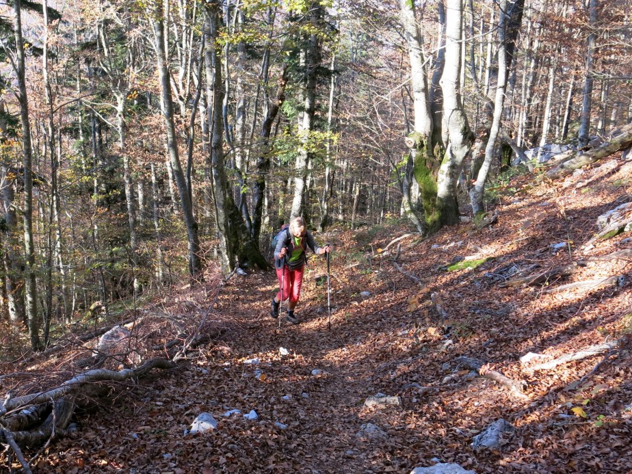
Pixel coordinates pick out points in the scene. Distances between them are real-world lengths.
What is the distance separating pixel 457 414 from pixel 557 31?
48.7 ft

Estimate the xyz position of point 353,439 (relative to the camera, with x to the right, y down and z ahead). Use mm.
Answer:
(413, 2202, 4684)

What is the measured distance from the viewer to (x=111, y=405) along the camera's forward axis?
4477 millimetres

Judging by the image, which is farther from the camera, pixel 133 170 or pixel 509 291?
pixel 133 170

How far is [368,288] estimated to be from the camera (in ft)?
35.3

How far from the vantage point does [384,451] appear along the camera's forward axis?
441 centimetres

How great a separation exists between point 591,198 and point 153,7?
11.6 m

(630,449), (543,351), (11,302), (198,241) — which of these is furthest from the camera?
(11,302)

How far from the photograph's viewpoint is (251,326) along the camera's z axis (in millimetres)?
8232

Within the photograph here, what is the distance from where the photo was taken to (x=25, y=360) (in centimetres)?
607

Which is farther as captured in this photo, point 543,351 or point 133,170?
point 133,170

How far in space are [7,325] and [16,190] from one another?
10819mm

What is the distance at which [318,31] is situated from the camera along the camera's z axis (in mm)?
12204

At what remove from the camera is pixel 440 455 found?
13.9 feet

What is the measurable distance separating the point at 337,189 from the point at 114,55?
21049 mm

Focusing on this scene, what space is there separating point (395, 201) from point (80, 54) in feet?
88.5

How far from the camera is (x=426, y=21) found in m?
14.4

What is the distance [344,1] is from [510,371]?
12.6m

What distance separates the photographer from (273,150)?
13.5 m

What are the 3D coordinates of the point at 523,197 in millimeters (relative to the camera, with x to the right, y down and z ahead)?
(6440, -1229, 13369)

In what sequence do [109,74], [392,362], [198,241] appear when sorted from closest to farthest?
1. [392,362]
2. [198,241]
3. [109,74]

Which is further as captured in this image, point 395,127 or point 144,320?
point 395,127

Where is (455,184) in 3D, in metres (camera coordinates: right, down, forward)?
(3.89, -1.47, 12.04)
